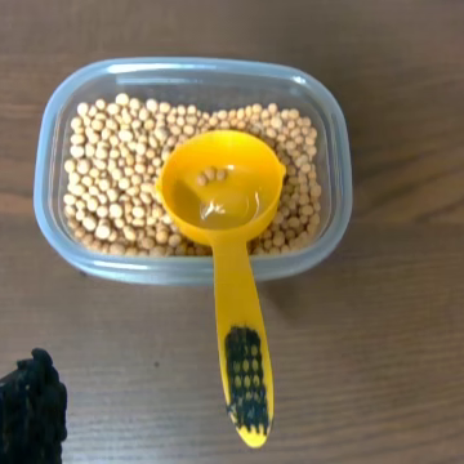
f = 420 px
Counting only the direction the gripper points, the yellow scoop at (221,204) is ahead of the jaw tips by 154 millimetres.
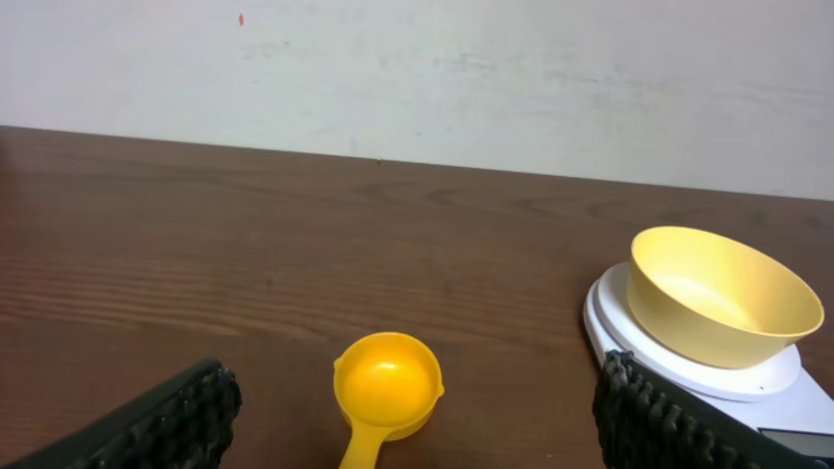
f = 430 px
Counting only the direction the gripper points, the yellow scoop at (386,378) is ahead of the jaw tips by 140 millimetres.
